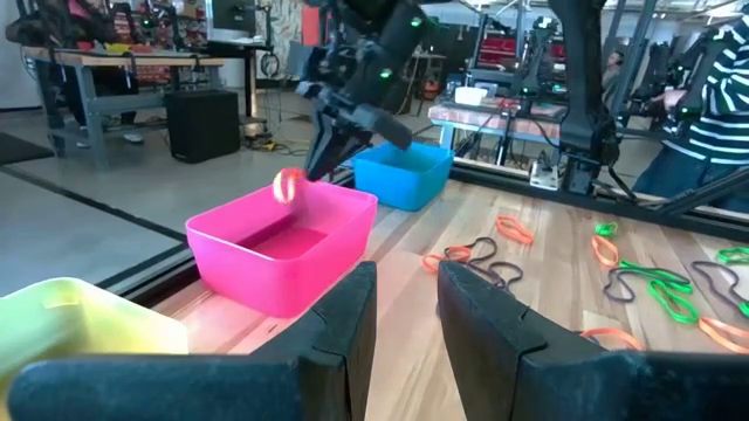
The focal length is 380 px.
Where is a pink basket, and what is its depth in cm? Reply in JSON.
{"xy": [255, 275], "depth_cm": 32.1}
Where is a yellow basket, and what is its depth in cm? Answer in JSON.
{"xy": [66, 319], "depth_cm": 25.2}
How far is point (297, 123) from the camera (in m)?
4.930
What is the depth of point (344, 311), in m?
0.073
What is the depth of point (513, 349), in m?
0.062
